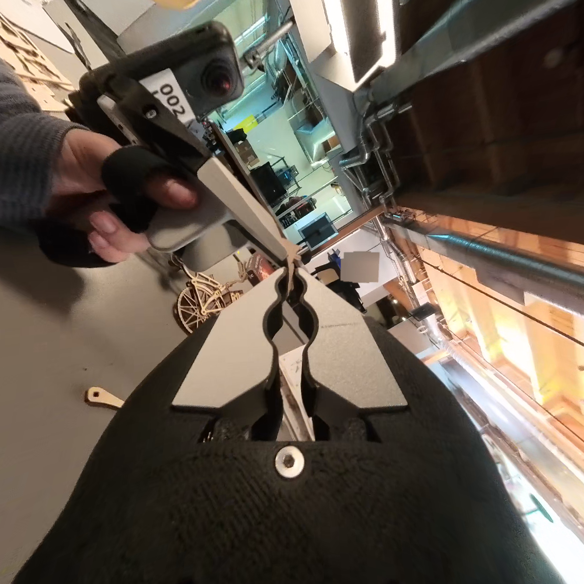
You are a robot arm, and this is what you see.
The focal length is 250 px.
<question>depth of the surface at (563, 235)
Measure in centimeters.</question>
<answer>229.6 centimeters</answer>
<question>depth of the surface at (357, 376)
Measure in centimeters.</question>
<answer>7.2 centimeters</answer>
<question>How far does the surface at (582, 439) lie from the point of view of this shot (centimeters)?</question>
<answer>416.8 centimeters</answer>
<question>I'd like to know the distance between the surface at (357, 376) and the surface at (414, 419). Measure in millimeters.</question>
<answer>17 millimeters</answer>
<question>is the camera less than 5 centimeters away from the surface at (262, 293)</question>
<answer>no</answer>
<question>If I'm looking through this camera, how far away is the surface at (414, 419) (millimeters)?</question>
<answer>61 millimeters</answer>
